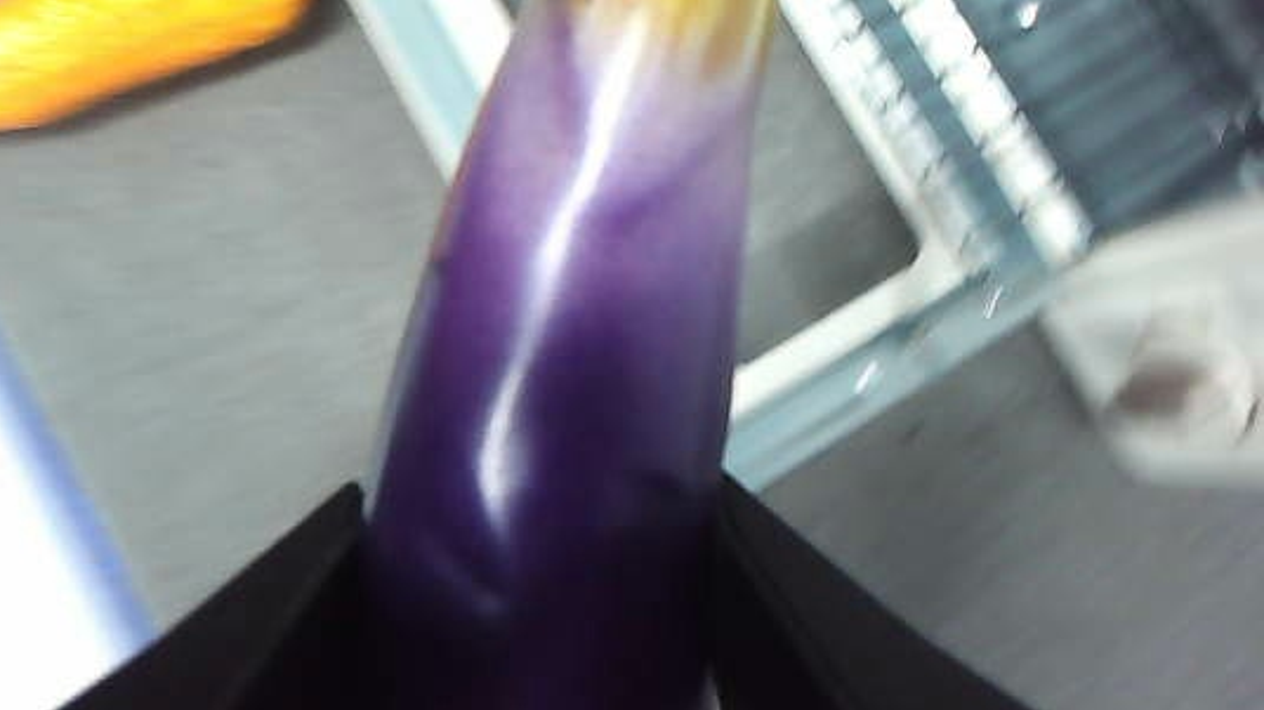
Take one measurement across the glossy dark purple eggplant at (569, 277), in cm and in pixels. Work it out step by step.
Physical span ~ 2.9 cm
Endpoints: (427, 263), (737, 295)
Span in pixels = sqrt((737 - 427)**2 + (295 - 263)**2) = 312 px
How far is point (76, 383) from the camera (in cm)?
34.4
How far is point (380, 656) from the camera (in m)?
0.096
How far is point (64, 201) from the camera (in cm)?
35.4
